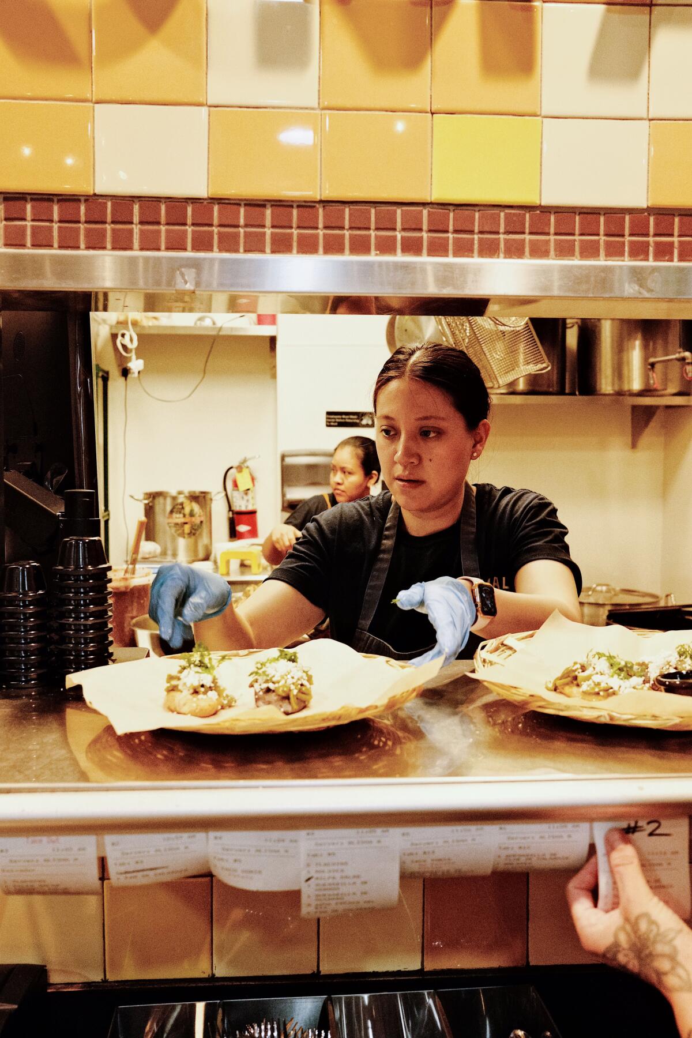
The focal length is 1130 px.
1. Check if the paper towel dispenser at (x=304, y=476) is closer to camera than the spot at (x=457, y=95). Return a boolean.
False
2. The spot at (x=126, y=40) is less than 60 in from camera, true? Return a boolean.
False
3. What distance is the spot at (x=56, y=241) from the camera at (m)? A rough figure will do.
Approximately 2.46 m
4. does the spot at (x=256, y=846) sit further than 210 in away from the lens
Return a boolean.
False
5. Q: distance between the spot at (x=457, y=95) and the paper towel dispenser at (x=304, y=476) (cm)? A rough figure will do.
Approximately 266 cm
